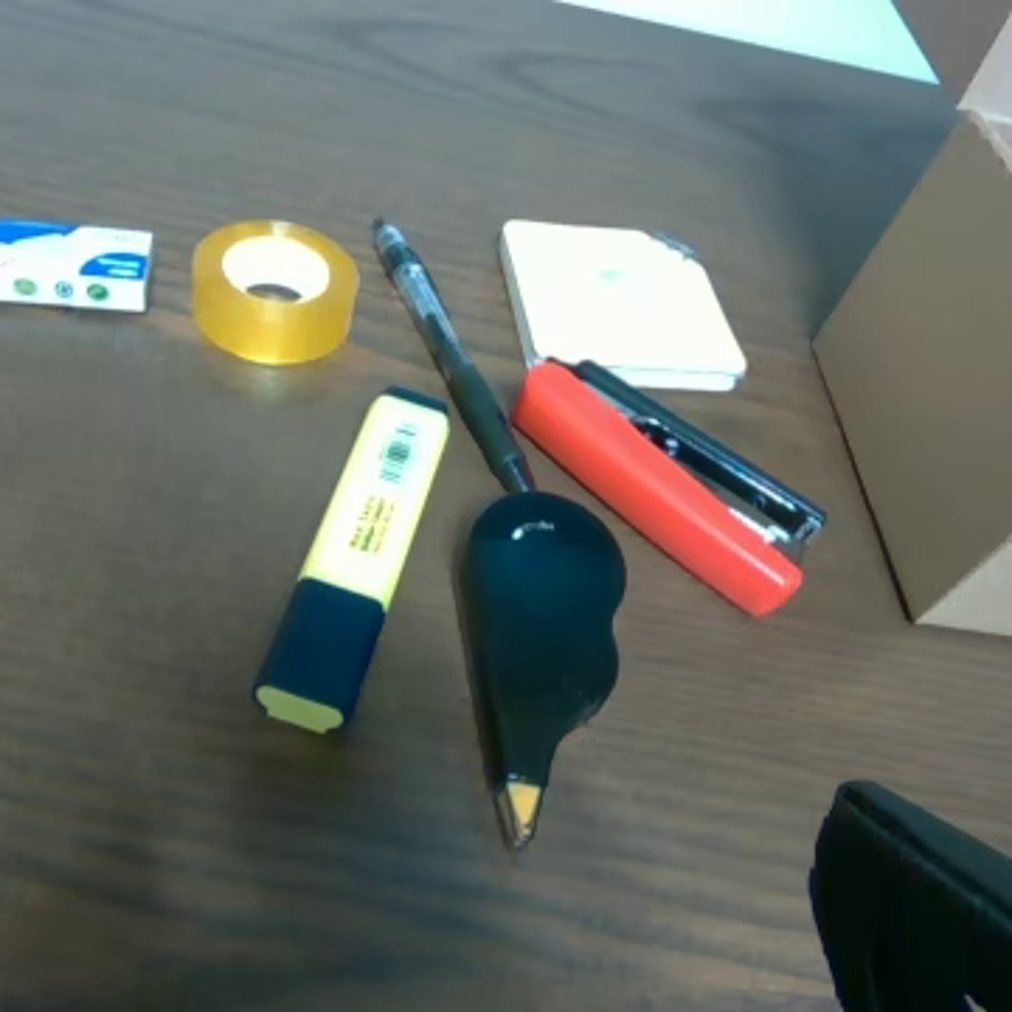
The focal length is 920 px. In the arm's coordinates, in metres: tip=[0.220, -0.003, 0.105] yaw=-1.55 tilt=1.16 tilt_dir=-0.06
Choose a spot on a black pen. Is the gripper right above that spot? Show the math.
Black pen: pixel (479, 409)
Where the gripper would land: below the picture
Error right in the picture ≈ 0.049 m
Error up in the picture ≈ 0.179 m
Picture right, in the arm's axes = (cos(yaw), sin(yaw)) = (cos(-1.55), sin(-1.55)) = (0.021, -1.000)
Picture up, in the arm's axes = (-sin(yaw), cos(yaw)) = (1.000, 0.021)
Move = error right × picture right + error up × picture up = 0.049 × (0.021, -1.000) + 0.179 × (1.000, 0.021) = (0.180, -0.045) m
Goal = tip + move = (0.220, -0.003) + (0.180, -0.045) = (0.400, -0.048) m
Length of the move = √(0.180² + (-0.045)²) = 0.186 m
Lined up (within 0.02 m)? 0.186 ≥ 0.02, so no
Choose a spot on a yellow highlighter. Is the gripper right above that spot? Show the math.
Yellow highlighter: pixel (310, 678)
Where the gripper would land: below the picture
Error right in the picture ≈ 0.000 m
Error up in the picture ≈ 0.073 m
Picture right, in the arm's axes = (cos(yaw), sin(yaw)) = (cos(-1.55), sin(-1.55)) = (0.021, -1.000)
Picture up, in the arm's axes = (-sin(yaw), cos(yaw)) = (1.000, 0.021)
Move = error right × picture right + error up × picture up = 0.000 × (0.021, -1.000) + 0.073 × (1.000, 0.021) = (0.073, 0.002) m
Goal = tip + move = (0.220, -0.003) + (0.073, 0.002) = (0.293, -0.001) m
Length of the move = √(0.073² + 0.002²) = 0.073 m
Lined up (within 0.02 m)? 0.073 ≥ 0.02, so no
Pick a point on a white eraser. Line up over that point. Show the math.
White eraser: pixel (49, 262)
Where the gripper would land: below the picture
Error right in the picture ≈ -0.094 m
Error up in the picture ≈ 0.213 m
Picture right, in the arm's axes = (cos(yaw), sin(yaw)) = (cos(-1.55), sin(-1.55)) = (0.021, -1.000)
Picture up, in the arm's axes = (-sin(yaw), cos(yaw)) = (1.000, 0.021)
Move = error right × picture right + error up × picture up = -0.094 × (0.021, -1.000) + 0.213 × (1.000, 0.021) = (0.211, 0.098) m
Goal = tip + move = (0.220, -0.003) + (0.211, 0.098) = (0.431, 0.095) m
Length of the move = √(0.211² + 0.098²) = 0.233 m
Lined up before moving (within 0.02 m)? 0.233 ≥ 0.02, so no
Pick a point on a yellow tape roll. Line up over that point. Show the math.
Yellow tape roll: pixel (274, 271)
Where the gripper would land: below the picture
Error right in the picture ≈ -0.022 m
Error up in the picture ≈ 0.227 m
Picture right, in the arm's axes = (cos(yaw), sin(yaw)) = (cos(-1.55), sin(-1.55)) = (0.021, -1.000)
Picture up, in the arm's axes = (-sin(yaw), cos(yaw)) = (1.000, 0.021)
Move = error right × picture right + error up × picture up = -0.022 × (0.021, -1.000) + 0.227 × (1.000, 0.021) = (0.227, 0.027) m
Goal = tip + move = (0.220, -0.003) + (0.227, 0.027) = (0.447, 0.024) m
Length of the move = √(0.227² + 0.027²) = 0.229 m
Lined up before moving (within 0.02 m)? 0.229 ≥ 0.02, so no
